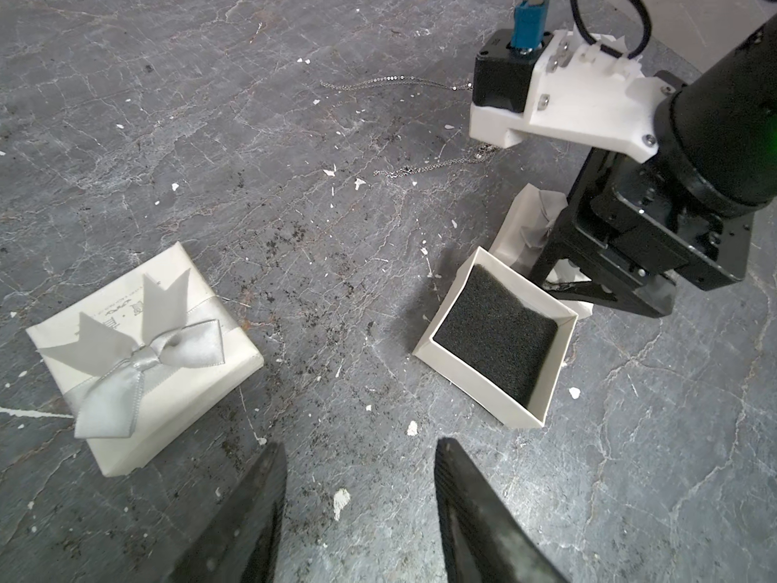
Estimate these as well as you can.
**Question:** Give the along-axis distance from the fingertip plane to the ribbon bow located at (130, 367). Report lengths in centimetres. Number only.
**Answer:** 4.8

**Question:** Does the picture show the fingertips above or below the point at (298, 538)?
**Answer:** Above

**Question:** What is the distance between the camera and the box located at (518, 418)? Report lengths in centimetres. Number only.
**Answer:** 18.6

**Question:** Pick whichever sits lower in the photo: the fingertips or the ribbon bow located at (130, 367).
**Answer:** The fingertips

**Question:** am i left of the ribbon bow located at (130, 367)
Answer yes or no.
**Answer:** No

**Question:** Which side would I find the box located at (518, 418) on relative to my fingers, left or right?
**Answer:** right

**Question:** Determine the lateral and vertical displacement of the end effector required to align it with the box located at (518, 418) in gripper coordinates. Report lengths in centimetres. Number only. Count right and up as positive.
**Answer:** [9.0, -6.3]

